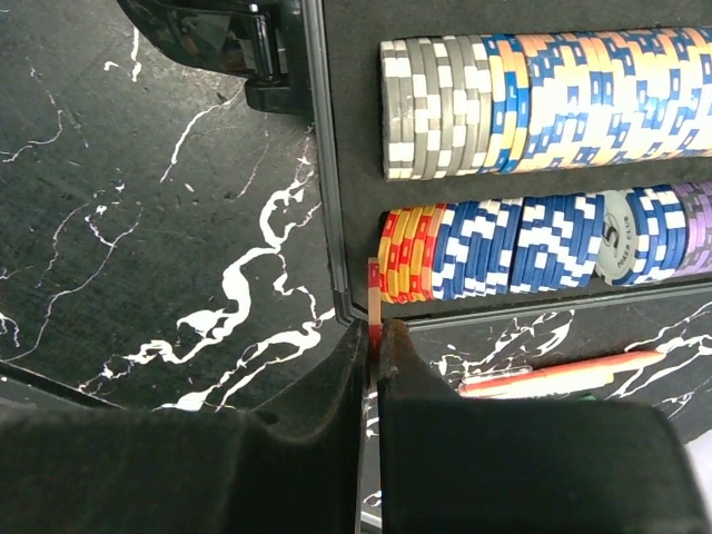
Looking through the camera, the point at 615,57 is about 4.9 in away.
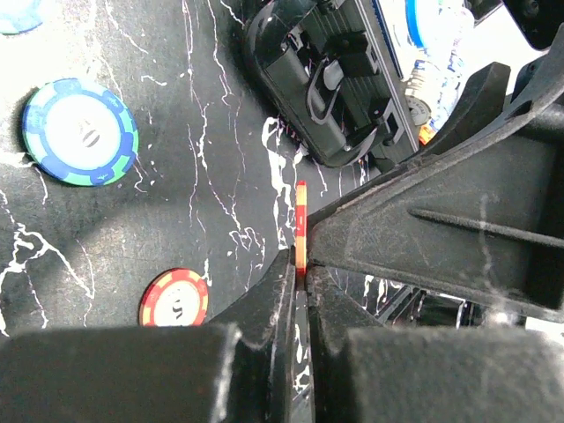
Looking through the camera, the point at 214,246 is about 8.5 in away.
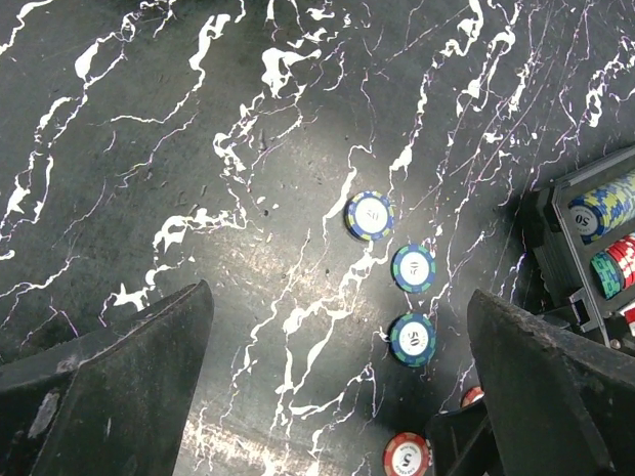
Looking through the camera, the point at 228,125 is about 12.9 in away.
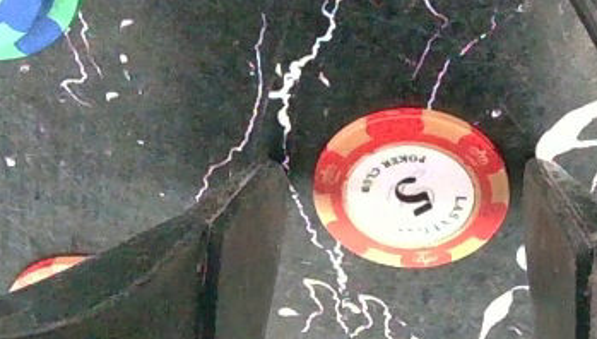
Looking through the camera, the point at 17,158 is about 6.4 in away.
